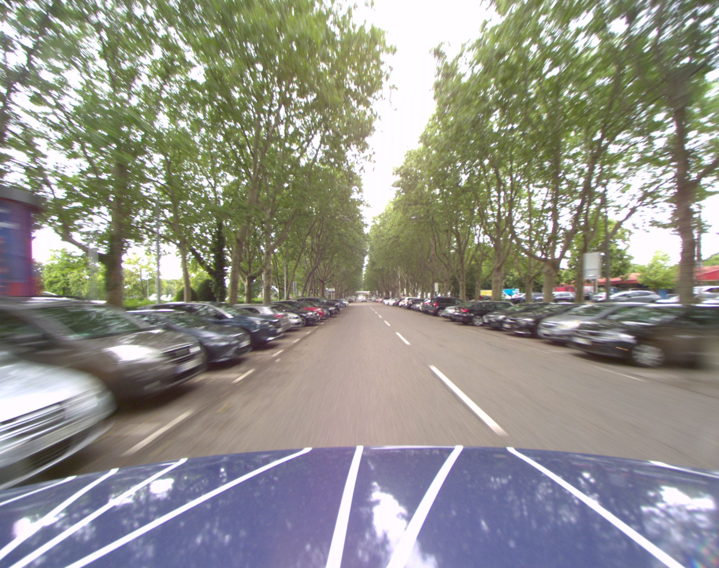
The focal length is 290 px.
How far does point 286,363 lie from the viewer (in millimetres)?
7574

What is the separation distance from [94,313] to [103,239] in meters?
18.4

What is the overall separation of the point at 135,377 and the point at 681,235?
49.1 feet

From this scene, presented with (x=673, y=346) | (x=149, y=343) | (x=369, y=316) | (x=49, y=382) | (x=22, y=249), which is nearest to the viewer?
(x=49, y=382)

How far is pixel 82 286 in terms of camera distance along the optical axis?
78.8m

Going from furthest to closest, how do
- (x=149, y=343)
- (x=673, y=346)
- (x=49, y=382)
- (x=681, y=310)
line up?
(x=681, y=310) > (x=673, y=346) > (x=149, y=343) > (x=49, y=382)

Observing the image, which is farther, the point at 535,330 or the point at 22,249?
the point at 535,330

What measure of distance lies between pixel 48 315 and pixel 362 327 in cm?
1238

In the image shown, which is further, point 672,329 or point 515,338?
point 515,338

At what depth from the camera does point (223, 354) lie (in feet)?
21.2

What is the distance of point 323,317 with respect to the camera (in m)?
19.2

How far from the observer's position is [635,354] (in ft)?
20.2

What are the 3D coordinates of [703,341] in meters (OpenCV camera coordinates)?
(7.27, 1.22, 6.11)

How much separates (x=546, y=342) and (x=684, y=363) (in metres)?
3.31

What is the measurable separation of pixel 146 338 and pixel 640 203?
31.3 meters

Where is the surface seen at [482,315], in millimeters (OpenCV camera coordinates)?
(6624, 1751, 15698)

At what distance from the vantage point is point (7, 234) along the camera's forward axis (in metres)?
6.46

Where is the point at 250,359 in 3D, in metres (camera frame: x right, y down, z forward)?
(-3.10, 2.18, 8.30)

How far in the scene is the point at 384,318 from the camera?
21815 millimetres

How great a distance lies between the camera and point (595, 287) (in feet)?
168

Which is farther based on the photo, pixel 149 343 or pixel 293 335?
pixel 293 335

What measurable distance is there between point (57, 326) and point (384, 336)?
32.0 ft

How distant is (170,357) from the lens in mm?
4608
